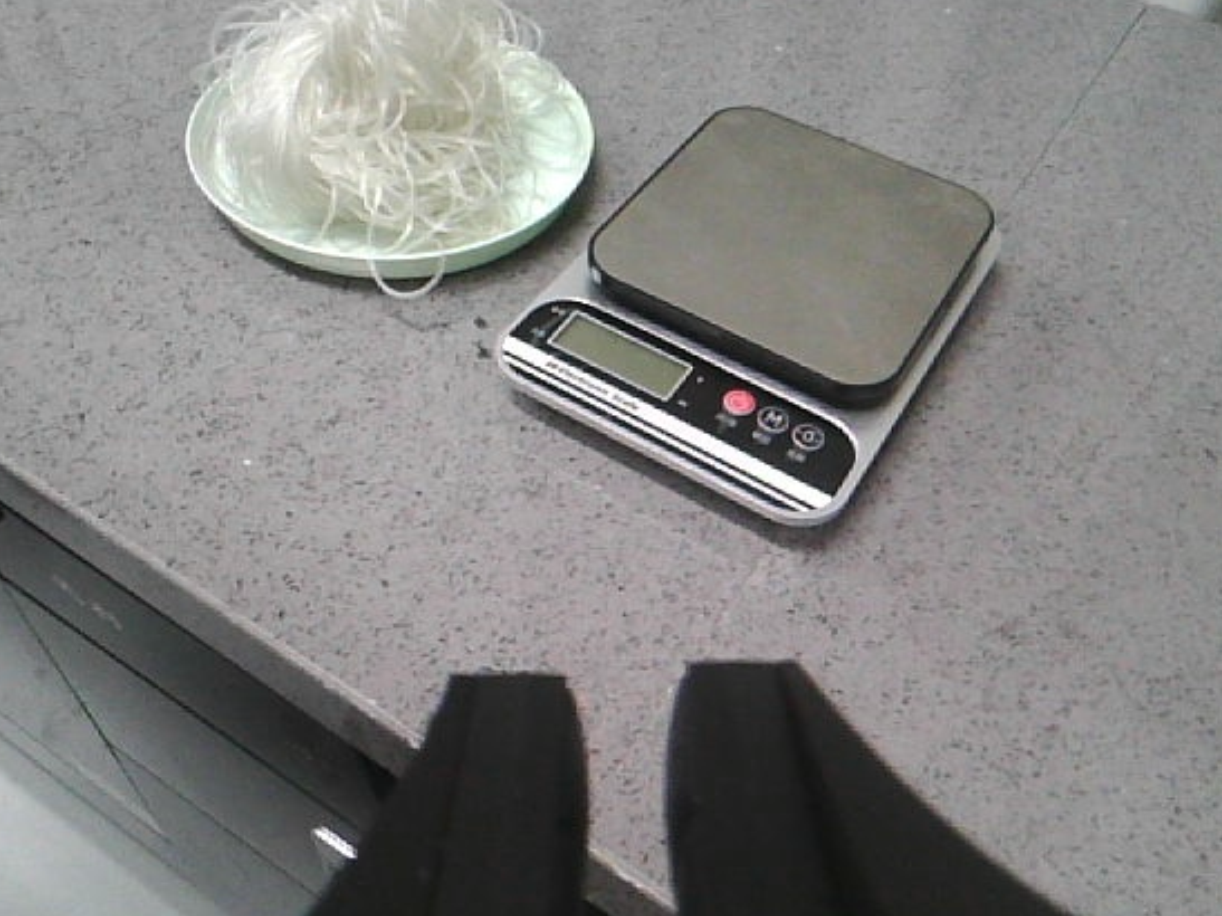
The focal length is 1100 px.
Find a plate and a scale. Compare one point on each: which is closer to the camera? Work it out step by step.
Plate: pixel (559, 128), depth ≈ 53.0 cm
Scale: pixel (749, 327), depth ≈ 42.0 cm
Compare the depths: 42.0 < 53.0
Closer: scale
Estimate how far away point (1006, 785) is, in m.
0.348
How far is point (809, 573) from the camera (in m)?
0.393
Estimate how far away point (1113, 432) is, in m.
0.449
